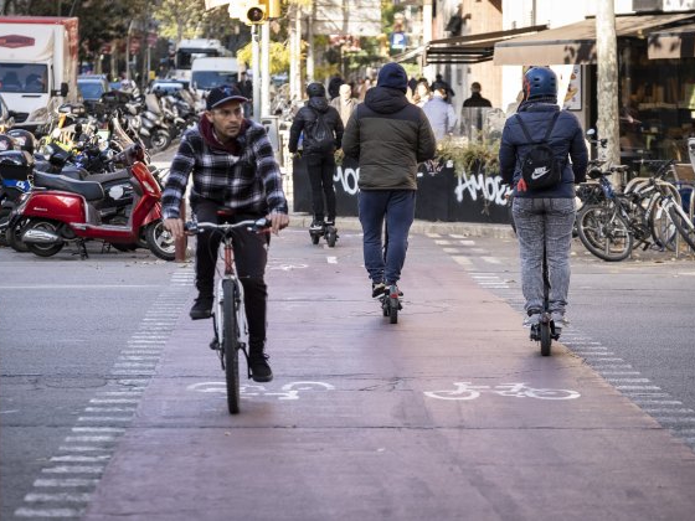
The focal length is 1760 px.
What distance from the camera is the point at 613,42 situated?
2255cm

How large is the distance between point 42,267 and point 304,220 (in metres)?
6.73

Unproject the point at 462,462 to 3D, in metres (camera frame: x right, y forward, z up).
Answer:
(0.50, 7.69, -0.88)

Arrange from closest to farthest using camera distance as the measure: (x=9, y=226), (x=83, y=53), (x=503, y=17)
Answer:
(x=9, y=226)
(x=503, y=17)
(x=83, y=53)

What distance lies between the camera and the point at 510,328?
41.9ft

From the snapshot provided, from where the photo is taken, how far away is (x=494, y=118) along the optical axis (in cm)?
2353

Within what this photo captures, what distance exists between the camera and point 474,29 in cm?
4746

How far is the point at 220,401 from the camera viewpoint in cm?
929

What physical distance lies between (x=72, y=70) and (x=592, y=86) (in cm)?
2431

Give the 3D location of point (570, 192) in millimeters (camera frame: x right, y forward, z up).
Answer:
(1401, 11102, 426)

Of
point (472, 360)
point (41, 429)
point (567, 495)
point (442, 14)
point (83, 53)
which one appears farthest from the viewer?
point (83, 53)

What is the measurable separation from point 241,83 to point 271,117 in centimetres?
2264

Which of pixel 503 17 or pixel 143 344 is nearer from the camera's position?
pixel 143 344

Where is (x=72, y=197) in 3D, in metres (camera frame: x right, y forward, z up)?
(-2.83, 18.14, 0.65)

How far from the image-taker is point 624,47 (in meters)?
27.5

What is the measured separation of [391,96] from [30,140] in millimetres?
10784

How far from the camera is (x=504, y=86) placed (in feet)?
135

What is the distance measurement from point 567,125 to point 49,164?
34.8 feet

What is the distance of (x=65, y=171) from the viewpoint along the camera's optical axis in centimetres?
2015

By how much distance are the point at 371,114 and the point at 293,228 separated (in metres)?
9.82

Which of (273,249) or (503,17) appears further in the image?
(503,17)

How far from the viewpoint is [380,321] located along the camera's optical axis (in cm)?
1298

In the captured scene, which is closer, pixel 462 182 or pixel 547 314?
pixel 547 314
